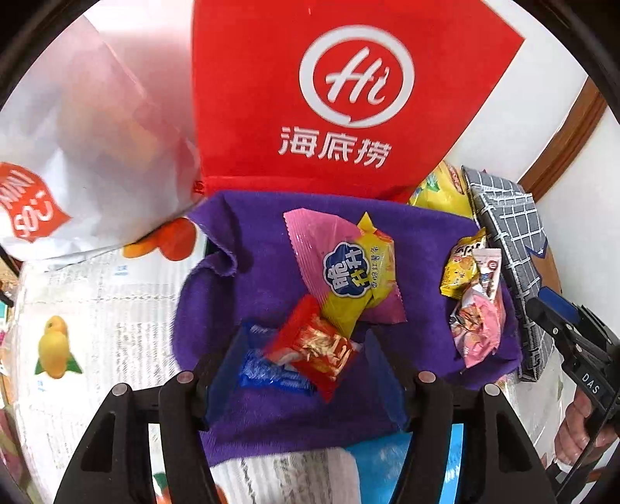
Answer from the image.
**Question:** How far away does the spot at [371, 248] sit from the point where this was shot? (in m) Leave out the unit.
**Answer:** 0.161

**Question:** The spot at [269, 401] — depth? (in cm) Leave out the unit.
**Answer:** 15.0

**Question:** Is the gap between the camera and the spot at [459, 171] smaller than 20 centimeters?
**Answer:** no

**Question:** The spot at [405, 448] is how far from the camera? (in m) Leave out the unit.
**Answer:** 0.109

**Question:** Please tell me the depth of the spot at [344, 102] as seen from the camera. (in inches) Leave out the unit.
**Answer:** 5.5

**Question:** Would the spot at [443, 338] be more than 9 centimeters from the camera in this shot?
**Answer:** yes

